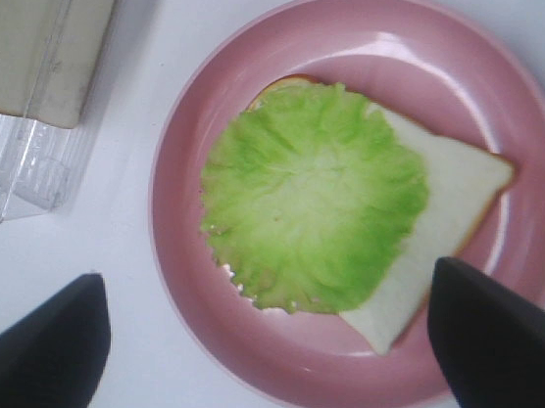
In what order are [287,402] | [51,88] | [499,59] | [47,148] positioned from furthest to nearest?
[47,148] → [51,88] → [287,402] → [499,59]

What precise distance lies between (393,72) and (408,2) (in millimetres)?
36

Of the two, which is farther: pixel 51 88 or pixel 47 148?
pixel 47 148

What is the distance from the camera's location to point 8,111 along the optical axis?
0.279 meters

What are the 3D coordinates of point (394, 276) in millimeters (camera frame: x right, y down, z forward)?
(57, 34, 236)

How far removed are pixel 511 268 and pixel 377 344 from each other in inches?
2.74

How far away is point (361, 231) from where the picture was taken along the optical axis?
23.9 centimetres

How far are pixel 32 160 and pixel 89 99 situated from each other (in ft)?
0.210

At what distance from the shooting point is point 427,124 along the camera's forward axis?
24.8 cm

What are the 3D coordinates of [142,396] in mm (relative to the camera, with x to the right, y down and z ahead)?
(-81, 119, 312)

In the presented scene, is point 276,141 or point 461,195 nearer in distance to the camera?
point 461,195

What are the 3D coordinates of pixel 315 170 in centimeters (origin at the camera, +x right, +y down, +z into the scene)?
(2.1, -1.7, 24.7)

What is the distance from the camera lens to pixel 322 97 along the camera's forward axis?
245 millimetres

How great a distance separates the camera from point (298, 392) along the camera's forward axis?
0.255 meters

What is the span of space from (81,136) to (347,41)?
0.197 meters

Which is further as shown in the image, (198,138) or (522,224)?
(198,138)

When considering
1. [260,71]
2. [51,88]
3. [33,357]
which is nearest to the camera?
[33,357]

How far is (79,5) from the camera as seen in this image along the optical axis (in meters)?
0.295

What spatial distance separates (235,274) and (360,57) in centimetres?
13.3

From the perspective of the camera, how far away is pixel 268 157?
257 mm

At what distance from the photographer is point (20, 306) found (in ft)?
1.181

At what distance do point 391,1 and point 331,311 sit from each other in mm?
152

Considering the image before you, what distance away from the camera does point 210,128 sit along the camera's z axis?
0.284 m
